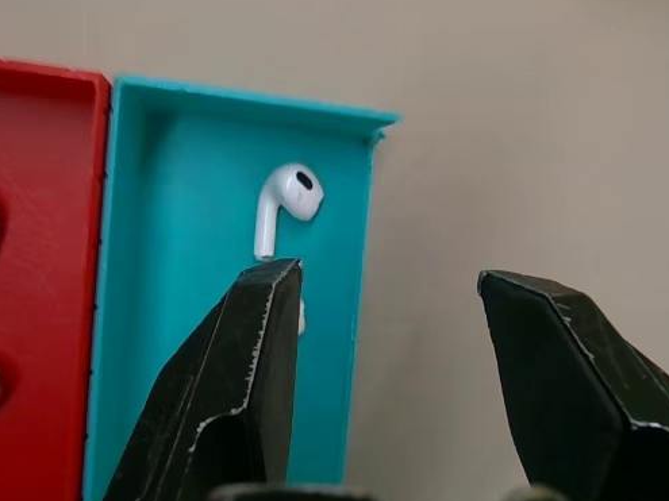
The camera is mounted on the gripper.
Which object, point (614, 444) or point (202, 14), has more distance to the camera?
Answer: point (202, 14)
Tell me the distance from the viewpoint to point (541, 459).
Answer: 3.0 inches
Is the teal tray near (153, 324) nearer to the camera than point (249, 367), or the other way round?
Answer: point (249, 367)
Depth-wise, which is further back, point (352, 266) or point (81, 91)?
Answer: point (352, 266)
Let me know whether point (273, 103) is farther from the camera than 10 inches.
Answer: no
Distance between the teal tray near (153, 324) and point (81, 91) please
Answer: 2.8 inches
